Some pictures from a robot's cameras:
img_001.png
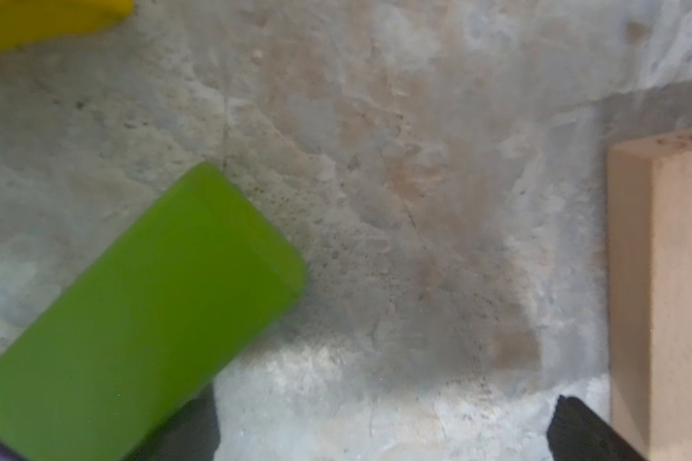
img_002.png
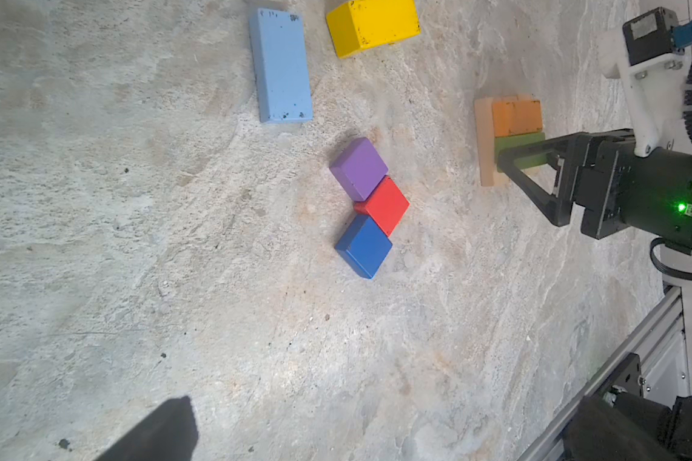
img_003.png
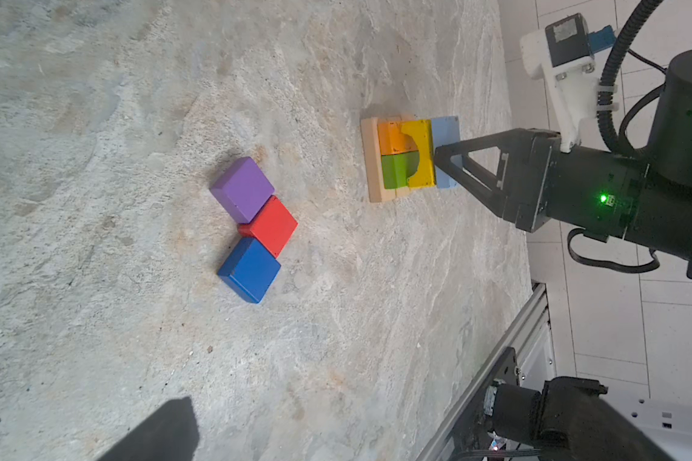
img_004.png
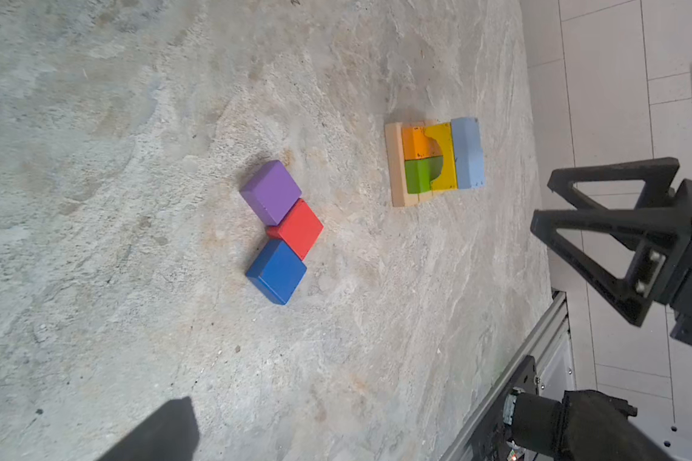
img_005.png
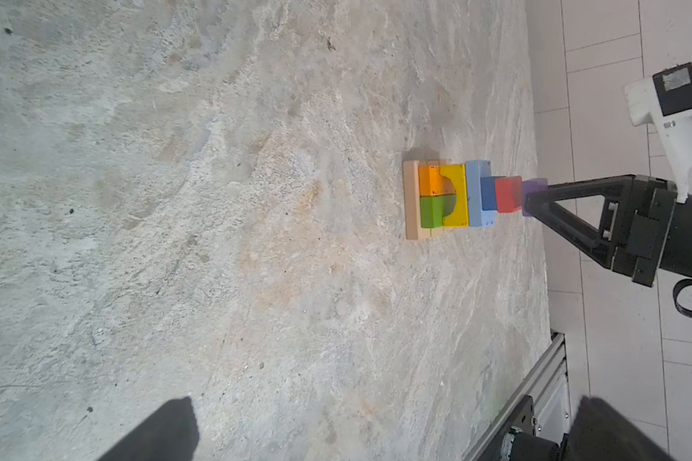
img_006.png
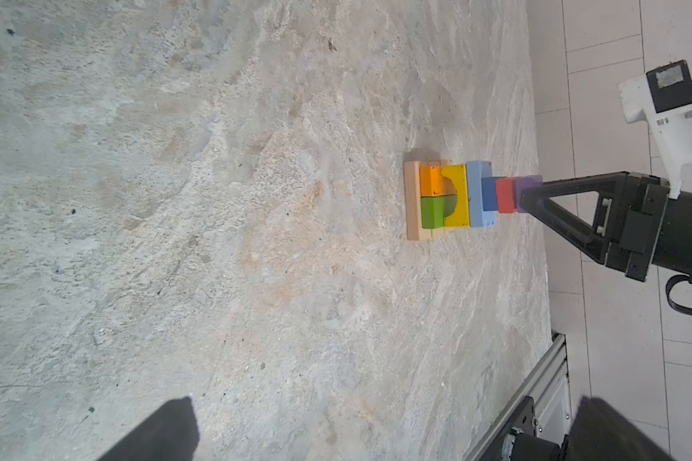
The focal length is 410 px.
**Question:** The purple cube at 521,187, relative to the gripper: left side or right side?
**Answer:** right

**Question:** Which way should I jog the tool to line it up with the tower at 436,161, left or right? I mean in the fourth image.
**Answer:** right

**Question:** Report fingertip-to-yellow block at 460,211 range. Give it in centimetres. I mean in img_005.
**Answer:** about 31.9 cm

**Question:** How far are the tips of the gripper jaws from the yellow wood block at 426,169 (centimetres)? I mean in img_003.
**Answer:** about 29.5 cm

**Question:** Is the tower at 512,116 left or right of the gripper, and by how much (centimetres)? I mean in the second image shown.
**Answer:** 12.1 cm right

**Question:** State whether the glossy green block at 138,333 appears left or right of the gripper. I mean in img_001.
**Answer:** left

